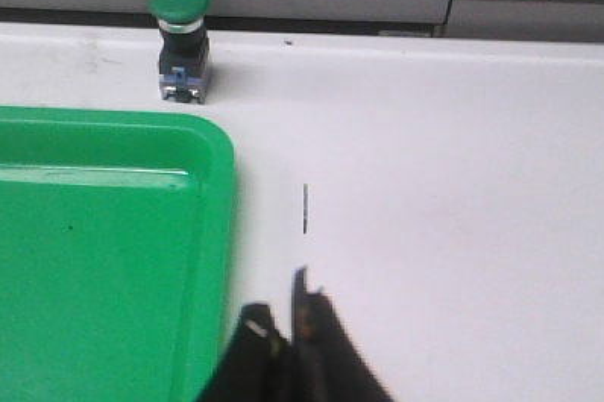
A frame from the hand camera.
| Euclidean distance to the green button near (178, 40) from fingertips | 379 mm |
